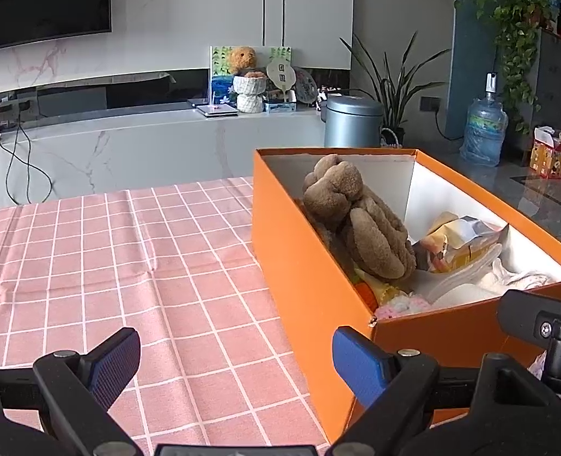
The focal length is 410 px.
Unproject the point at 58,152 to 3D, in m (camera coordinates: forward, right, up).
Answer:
(1.382, -0.847, 0.299)

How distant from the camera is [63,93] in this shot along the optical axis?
4.970 feet

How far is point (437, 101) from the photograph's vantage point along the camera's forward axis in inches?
88.40

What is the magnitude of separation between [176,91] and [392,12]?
47.56 inches

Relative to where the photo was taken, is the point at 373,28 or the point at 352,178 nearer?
the point at 352,178

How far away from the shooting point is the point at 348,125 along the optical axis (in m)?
1.58

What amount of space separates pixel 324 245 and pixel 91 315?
24.0cm

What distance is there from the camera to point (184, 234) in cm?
49.9

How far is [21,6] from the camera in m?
1.19

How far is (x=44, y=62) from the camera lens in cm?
141.5

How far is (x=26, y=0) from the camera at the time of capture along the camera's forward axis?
1.19m

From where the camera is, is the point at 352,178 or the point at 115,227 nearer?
the point at 352,178

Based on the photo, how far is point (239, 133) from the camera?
1643mm

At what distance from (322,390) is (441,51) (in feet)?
7.73

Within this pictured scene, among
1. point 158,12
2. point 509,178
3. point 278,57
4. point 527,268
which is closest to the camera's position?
point 527,268

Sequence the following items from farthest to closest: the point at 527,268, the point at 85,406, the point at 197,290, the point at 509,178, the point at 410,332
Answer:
1. the point at 509,178
2. the point at 197,290
3. the point at 527,268
4. the point at 410,332
5. the point at 85,406

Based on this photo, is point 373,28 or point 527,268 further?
point 373,28

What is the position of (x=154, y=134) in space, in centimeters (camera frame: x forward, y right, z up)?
(150.9, -48.6, 36.7)

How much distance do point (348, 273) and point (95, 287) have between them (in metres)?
0.26

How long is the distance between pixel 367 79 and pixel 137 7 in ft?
3.91

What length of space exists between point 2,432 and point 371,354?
0.303 feet

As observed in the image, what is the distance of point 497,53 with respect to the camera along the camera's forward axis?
2.21 metres

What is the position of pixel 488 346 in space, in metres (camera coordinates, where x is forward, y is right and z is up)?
(0.229, 0.135, -0.074)
